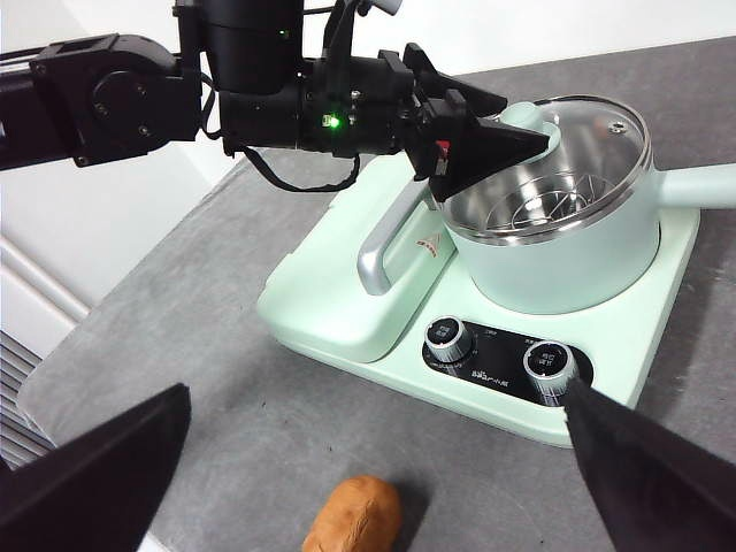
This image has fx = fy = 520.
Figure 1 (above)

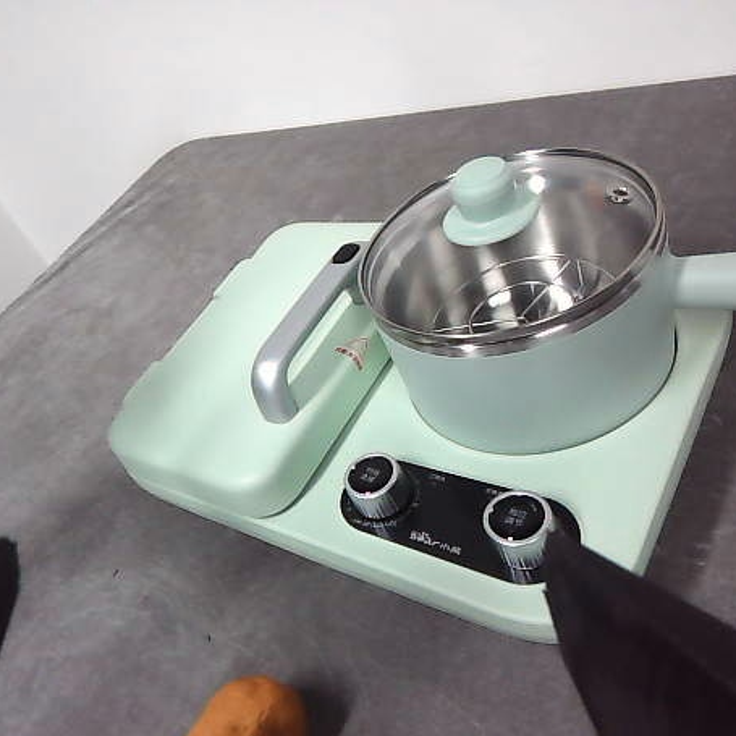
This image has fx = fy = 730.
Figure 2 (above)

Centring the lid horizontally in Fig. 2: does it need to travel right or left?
left
